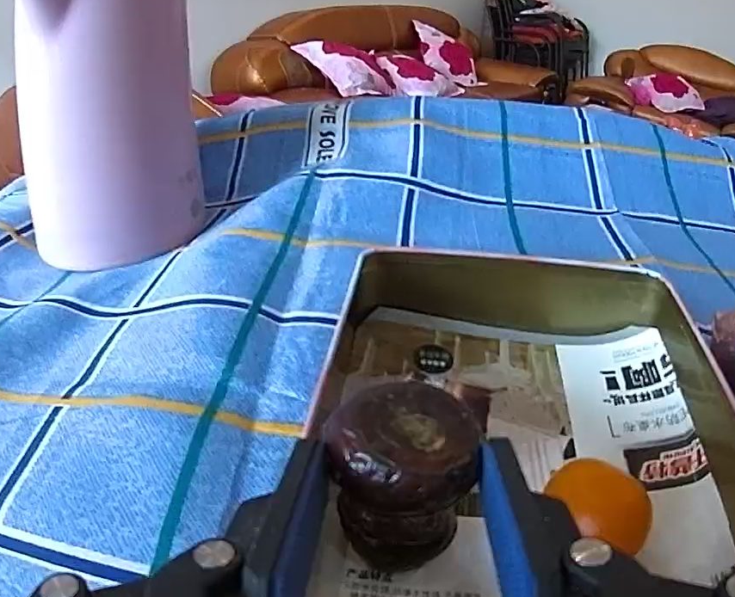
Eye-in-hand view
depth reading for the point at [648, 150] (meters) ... 0.424
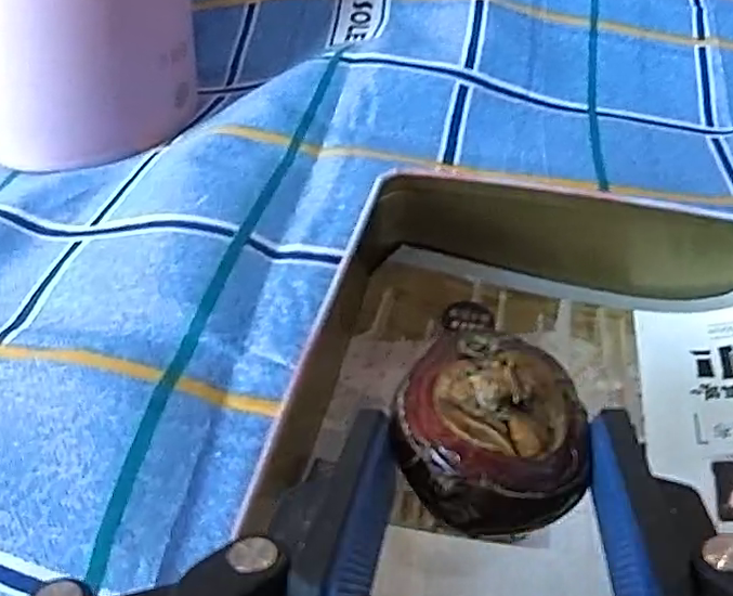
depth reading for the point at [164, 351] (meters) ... 0.219
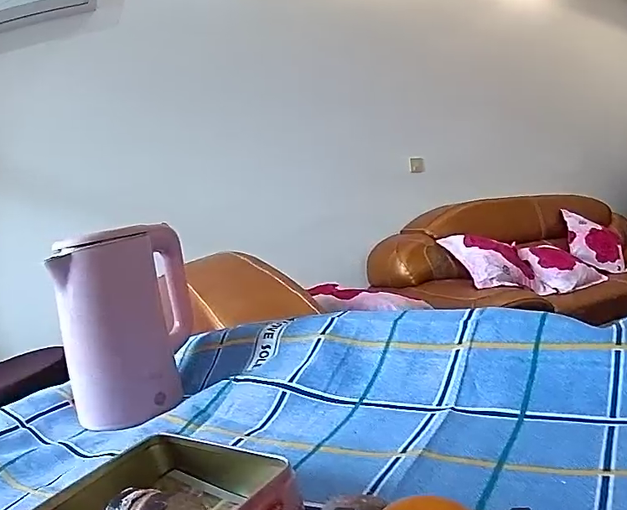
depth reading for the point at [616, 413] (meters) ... 0.353
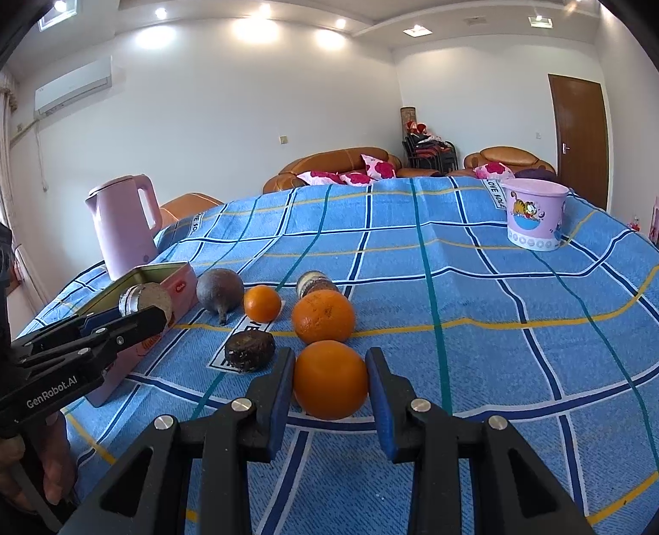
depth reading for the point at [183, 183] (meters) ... 2.079
